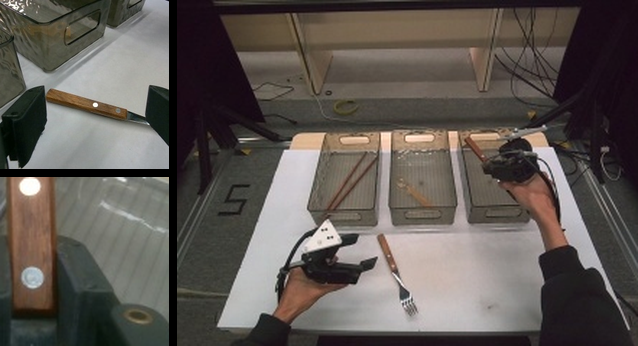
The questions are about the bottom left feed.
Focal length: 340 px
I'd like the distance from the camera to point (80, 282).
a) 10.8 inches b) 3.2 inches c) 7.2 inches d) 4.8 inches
b)
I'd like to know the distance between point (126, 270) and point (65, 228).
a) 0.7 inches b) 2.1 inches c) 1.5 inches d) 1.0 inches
b)
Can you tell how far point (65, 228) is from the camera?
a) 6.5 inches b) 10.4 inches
b)
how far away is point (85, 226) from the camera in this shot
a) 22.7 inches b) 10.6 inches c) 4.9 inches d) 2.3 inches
b)
